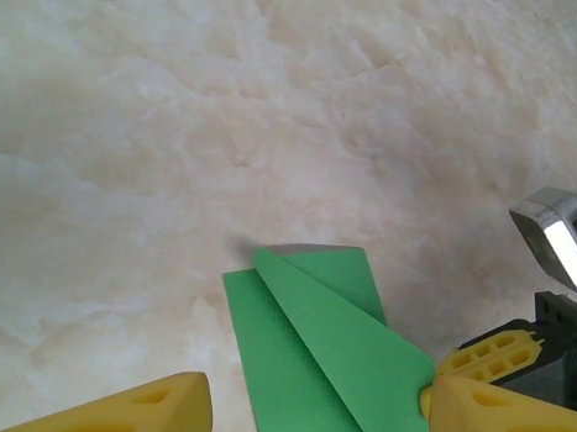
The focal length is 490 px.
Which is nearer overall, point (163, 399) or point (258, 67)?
point (163, 399)

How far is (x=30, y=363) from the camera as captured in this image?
189 mm

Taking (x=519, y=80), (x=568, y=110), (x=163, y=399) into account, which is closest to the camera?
(x=163, y=399)

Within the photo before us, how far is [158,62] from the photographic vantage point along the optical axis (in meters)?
0.26

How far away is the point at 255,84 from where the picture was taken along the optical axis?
28.9 centimetres

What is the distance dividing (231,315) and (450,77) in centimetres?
29.0

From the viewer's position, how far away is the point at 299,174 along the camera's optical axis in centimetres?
28.7

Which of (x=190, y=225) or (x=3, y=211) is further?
(x=190, y=225)

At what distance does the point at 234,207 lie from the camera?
25.7 cm

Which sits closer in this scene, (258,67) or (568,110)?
(258,67)

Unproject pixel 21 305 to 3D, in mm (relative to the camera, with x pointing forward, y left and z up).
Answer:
(193, 103, -35)

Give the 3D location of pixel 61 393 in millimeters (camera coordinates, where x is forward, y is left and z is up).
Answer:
(191, 88, -68)

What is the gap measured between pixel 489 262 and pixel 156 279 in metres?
0.26

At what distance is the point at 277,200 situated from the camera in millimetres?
273

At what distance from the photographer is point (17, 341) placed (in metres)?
0.19

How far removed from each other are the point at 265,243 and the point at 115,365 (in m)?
0.09

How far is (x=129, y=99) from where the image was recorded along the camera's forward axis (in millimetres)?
243

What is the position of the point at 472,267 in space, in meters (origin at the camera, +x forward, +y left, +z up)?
(0.351, -0.136, -0.038)

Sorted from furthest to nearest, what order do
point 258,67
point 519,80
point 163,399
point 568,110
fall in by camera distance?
1. point 568,110
2. point 519,80
3. point 258,67
4. point 163,399

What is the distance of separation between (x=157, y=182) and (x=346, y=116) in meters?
0.14

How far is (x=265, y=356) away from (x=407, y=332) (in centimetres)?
10.2

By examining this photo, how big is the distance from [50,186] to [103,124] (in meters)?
0.04

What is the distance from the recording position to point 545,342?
8.54 inches
